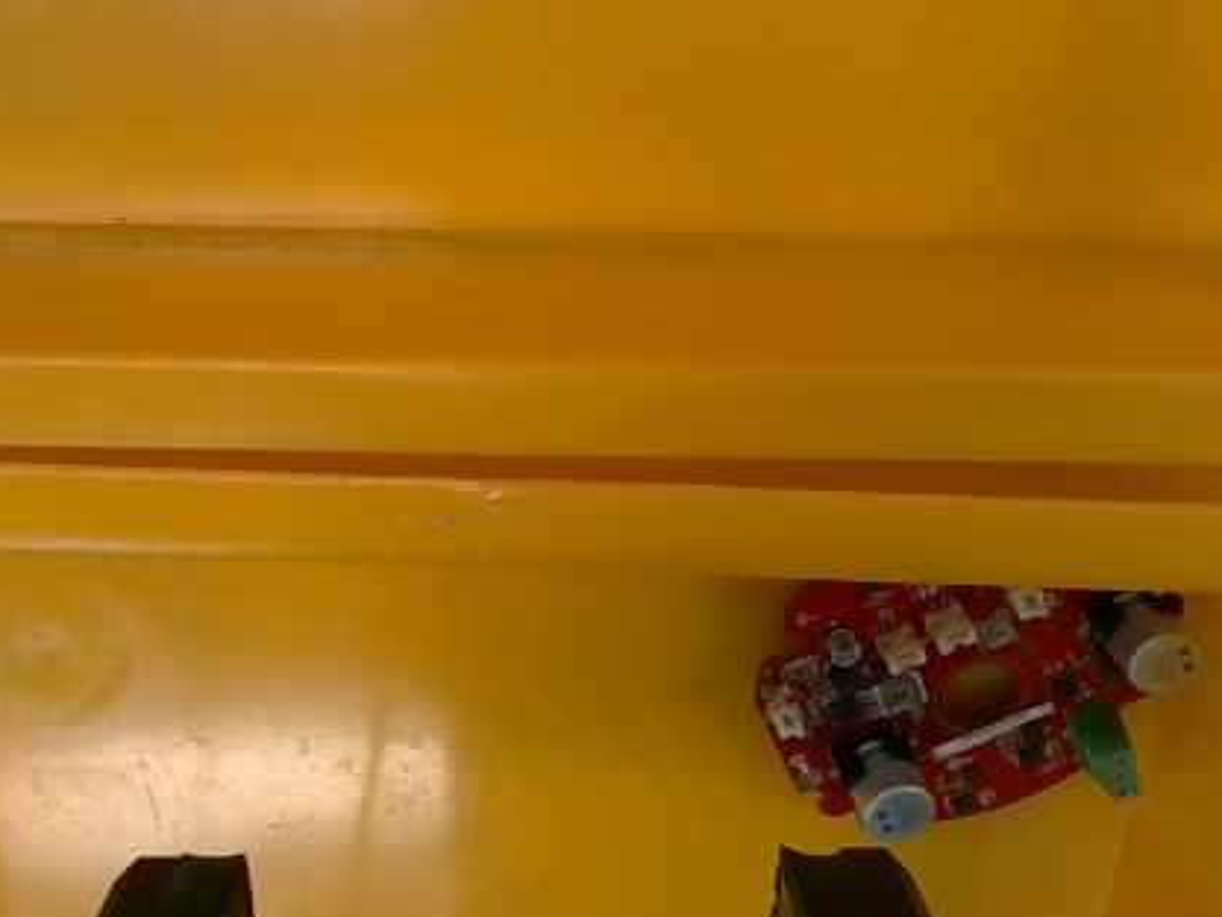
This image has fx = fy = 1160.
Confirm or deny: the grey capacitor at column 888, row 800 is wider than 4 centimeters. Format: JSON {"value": false}
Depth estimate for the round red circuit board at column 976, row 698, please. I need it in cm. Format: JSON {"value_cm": 26}
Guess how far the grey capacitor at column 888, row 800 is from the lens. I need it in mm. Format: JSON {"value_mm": 244}
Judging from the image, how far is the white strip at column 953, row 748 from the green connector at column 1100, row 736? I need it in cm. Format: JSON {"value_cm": 3}
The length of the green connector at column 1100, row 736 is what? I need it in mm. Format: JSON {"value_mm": 22}
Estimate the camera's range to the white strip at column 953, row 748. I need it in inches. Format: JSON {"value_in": 10}
